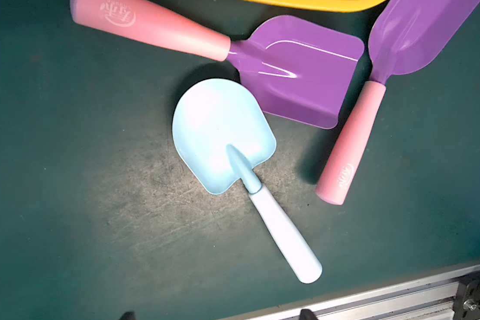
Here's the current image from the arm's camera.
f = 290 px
Prompt: To nest the purple shovel at (426,11) onto the pink handle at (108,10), which horizontal direction must the purple shovel at (426,11) move as the camera sees it: right or left?
Response: left

Prompt: With the camera turned upside down around its lens axis, which side of the purple shovel at (426,11) would the pink handle be on, left or right?
Response: right

Prompt: If y counts upward from the bottom of the image, does max(y of the pink handle, y of the light blue shovel at (224,140)) equal the y of the pink handle?
Response: yes

